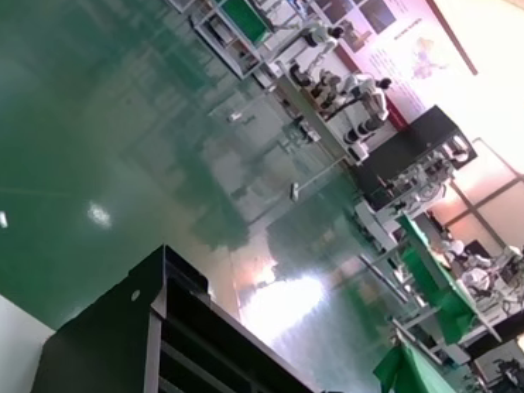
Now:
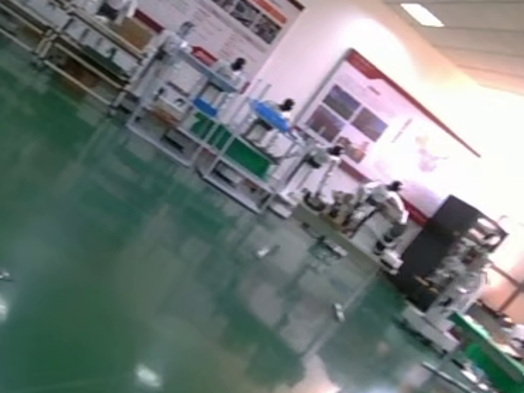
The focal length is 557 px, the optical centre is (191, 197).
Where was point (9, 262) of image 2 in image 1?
out of view
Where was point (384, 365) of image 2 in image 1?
[325, 250]
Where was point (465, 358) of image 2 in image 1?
[400, 260]
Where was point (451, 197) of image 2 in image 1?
[435, 107]
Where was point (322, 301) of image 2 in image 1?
[283, 180]
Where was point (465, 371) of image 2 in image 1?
[396, 271]
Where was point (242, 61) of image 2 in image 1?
out of view
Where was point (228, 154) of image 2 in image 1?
[224, 9]
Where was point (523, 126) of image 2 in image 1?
out of view
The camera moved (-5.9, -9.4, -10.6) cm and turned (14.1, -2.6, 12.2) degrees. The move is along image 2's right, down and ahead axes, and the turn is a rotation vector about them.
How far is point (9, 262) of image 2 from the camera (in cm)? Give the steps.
In image 1: out of view, so can't triangulate
Depth by eye ~ 239.4 cm
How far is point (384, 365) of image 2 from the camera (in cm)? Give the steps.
In image 1: (325, 250)
Lens distortion: small
Without the rotation = (325, 250) rotated by (-14.1, 2.6, -12.2) degrees = (383, 360)
Shift in y = 360 - 365 = -5 px, too small to triangulate
Depth by eye ~ 474.7 cm
